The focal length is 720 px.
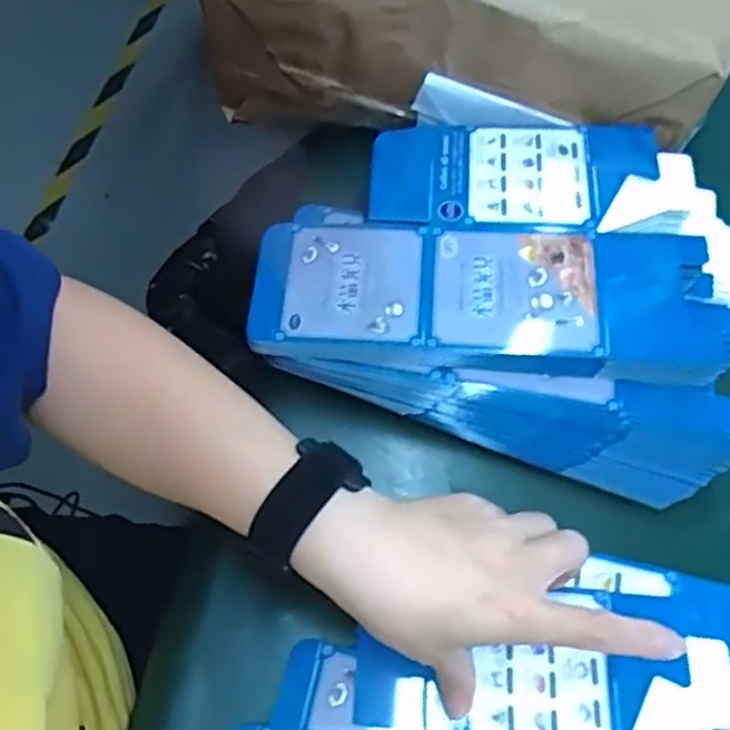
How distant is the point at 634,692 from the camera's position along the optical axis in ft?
1.183

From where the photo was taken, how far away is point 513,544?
0.321 meters

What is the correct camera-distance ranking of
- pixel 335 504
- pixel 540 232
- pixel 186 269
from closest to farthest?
1. pixel 335 504
2. pixel 540 232
3. pixel 186 269

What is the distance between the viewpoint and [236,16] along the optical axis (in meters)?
0.454

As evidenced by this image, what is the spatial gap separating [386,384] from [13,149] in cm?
121.8

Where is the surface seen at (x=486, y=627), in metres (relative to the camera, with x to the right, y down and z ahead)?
(0.050, 0.109, 0.305)

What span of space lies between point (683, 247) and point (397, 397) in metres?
0.170

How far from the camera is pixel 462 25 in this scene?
0.421 metres

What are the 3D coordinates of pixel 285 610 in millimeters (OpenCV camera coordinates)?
(-42, 130, 378)

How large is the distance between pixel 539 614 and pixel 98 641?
27.9 centimetres

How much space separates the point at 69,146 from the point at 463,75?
1136 mm

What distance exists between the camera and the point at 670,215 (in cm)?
42.2

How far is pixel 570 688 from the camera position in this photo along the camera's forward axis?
0.361 meters

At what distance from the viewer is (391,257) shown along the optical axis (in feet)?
1.330

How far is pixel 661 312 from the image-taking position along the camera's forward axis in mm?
383

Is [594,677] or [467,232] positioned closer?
[594,677]

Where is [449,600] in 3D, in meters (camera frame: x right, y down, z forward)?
(0.034, 0.098, 0.302)

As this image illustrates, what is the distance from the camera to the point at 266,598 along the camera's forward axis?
0.381 meters

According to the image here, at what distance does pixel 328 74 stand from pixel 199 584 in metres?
0.327

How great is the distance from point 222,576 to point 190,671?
1.97 inches

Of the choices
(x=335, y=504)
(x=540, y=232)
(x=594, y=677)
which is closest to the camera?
(x=335, y=504)

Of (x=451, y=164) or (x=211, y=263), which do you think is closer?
(x=451, y=164)

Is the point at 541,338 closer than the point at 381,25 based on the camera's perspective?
Yes
